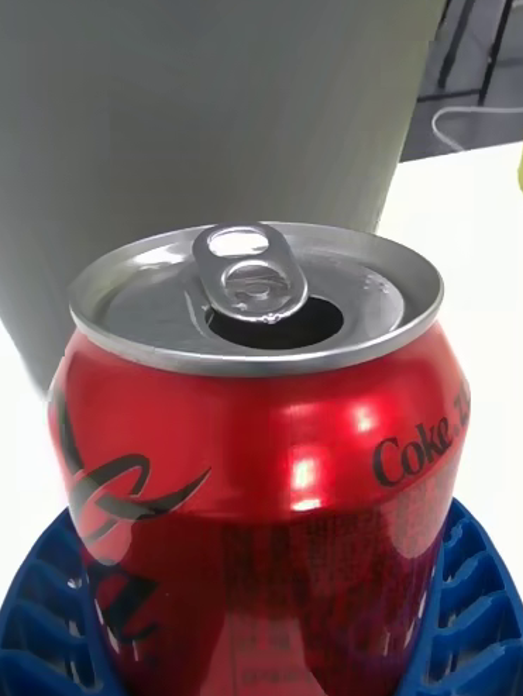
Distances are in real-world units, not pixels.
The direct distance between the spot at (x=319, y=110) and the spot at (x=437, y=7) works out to 5.2 centimetres.
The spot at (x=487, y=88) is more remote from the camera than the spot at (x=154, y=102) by 213.6 centimetres.
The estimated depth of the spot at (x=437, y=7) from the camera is 14.7 centimetres.
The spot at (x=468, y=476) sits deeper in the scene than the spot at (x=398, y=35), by 8.0 centimetres.
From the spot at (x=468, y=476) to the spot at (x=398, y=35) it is 15.7 centimetres.
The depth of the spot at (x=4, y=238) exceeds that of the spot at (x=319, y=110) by 2.3 centimetres.
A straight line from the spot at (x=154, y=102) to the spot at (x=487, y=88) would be 257.0 centimetres long.
